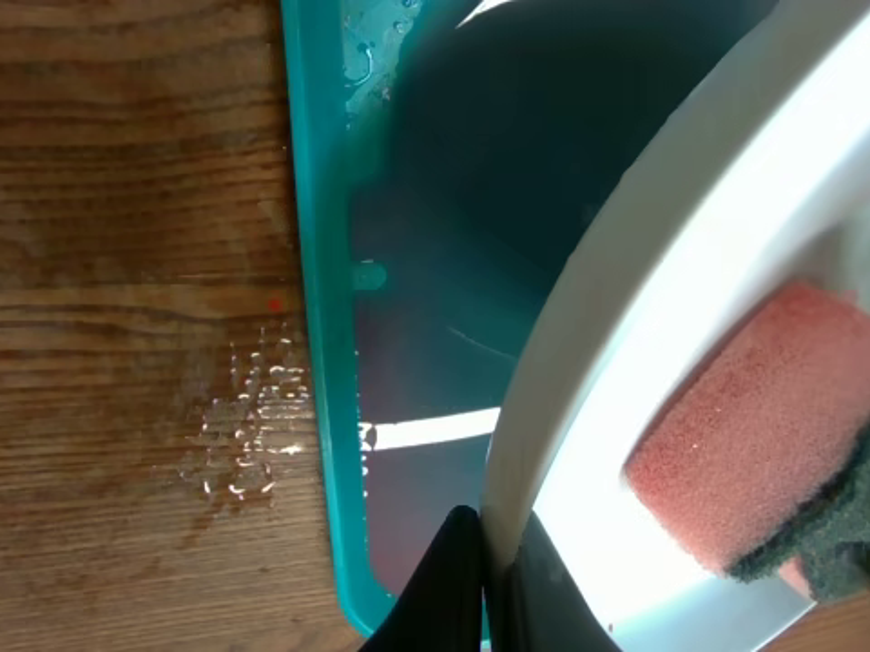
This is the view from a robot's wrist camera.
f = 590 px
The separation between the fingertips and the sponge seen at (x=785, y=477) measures 5.3 centimeters.
